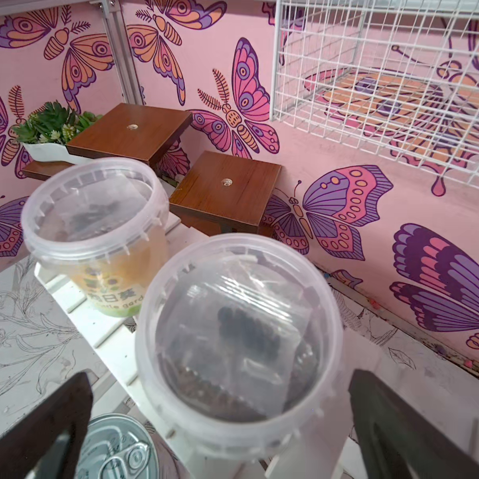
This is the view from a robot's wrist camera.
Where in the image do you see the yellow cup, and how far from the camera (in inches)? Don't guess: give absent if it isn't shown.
[94, 223], 5.1 inches
